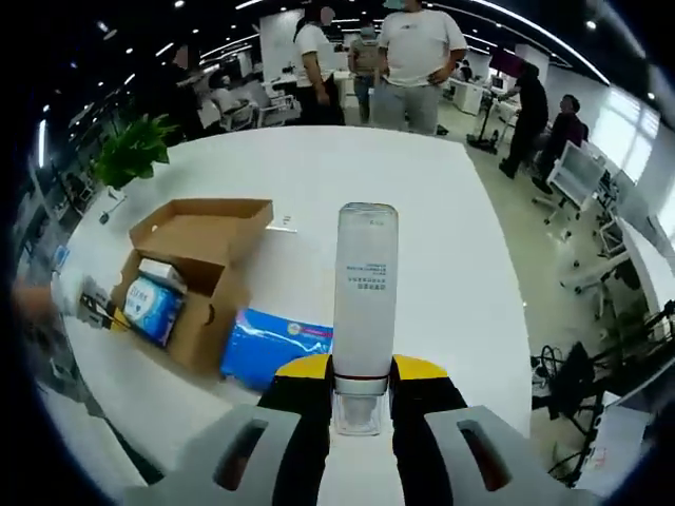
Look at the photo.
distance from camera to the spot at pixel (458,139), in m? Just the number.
2.662
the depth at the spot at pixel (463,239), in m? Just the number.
0.422
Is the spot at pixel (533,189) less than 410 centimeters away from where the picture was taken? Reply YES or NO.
YES.
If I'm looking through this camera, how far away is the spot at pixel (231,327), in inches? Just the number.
10.7
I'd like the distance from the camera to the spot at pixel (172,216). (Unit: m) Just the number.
0.399
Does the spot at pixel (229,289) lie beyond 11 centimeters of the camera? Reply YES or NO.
YES.
